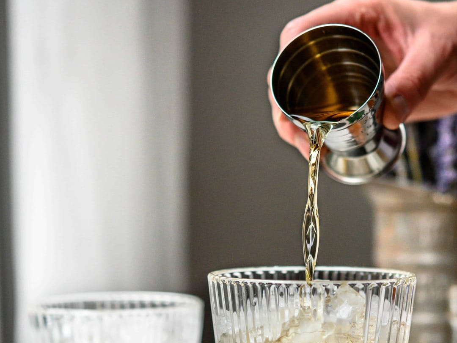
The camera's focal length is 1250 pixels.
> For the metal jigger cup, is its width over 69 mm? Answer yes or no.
no
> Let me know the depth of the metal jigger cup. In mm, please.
597 mm
